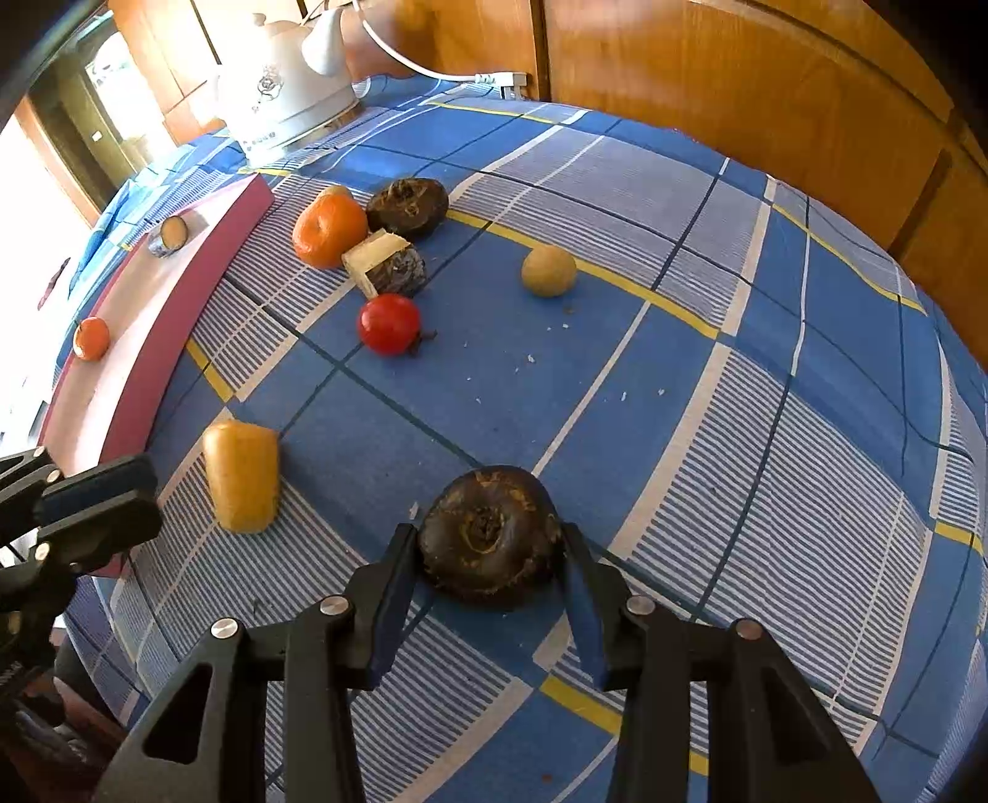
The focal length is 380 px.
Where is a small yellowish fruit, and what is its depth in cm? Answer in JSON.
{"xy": [550, 266], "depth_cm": 14.9}
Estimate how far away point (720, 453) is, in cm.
12.5
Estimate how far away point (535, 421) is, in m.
0.140
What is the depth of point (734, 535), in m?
0.113
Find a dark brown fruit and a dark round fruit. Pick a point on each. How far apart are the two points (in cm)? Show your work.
Dark brown fruit: pixel (409, 207), depth: about 17.0 cm
Dark round fruit: pixel (488, 536), depth: about 10.5 cm
Offset in the image plane: about 15.2 cm
Depth offset = 17.0 - 10.5 = 6.5 cm
Distance = sqrt(offset in the image plane^2 + depth offset^2) = sqrt(15.2^2 + 6.5^2) = 16.5 cm
